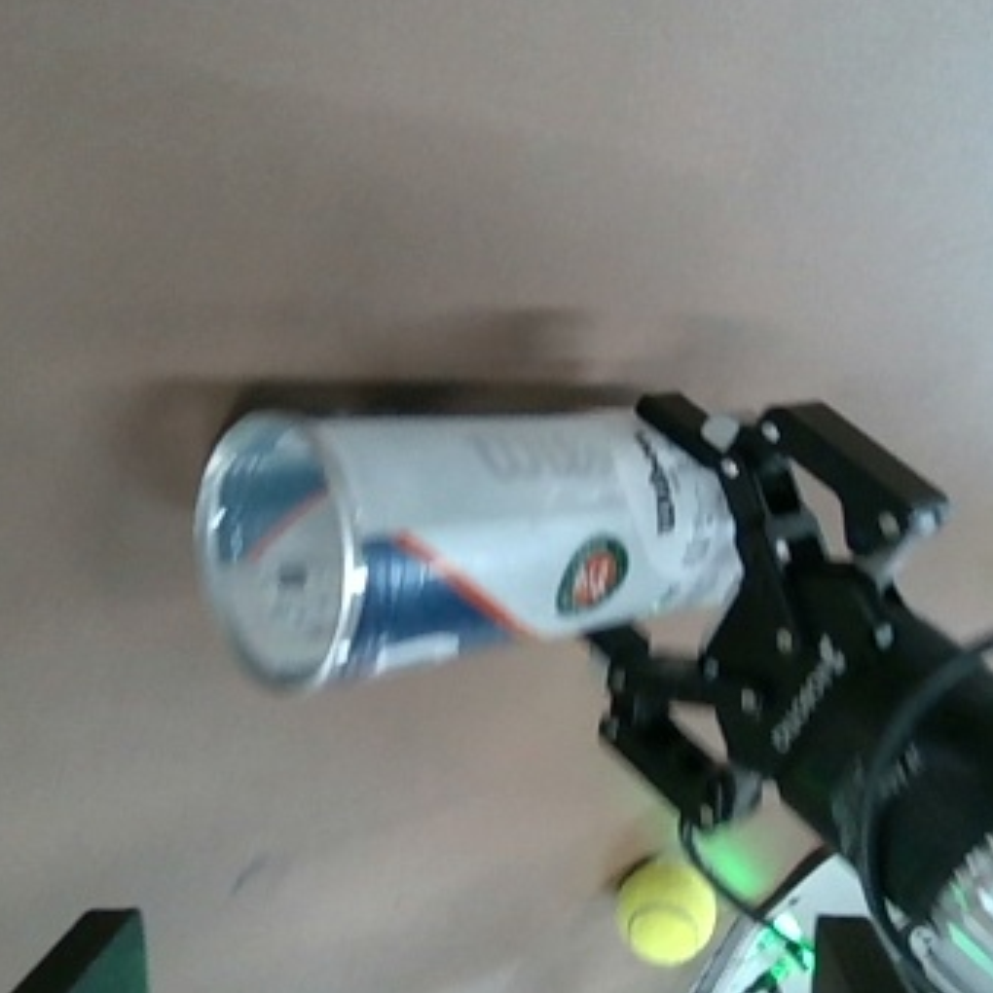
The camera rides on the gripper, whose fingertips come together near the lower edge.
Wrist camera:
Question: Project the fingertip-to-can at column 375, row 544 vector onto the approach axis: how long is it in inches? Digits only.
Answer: 4.7

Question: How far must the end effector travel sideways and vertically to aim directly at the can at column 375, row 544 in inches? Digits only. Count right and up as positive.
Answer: -1.3, 2.1

